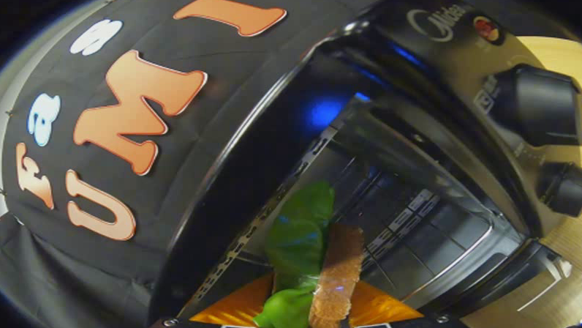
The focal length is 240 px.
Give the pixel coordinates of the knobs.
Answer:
(537, 107)

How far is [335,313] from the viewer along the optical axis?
7.5 cm

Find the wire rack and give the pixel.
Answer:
(417, 228)

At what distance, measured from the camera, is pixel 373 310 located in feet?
0.25

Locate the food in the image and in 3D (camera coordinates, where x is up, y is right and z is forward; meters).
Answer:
(314,272), at (-0.052, 0.010, 0.091)

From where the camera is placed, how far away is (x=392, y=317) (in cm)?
6.9

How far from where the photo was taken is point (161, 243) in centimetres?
69.6

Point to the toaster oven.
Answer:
(417, 139)

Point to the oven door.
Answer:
[518,272]

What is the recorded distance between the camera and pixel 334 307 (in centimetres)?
7.7

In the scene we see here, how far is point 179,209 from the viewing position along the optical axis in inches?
25.91
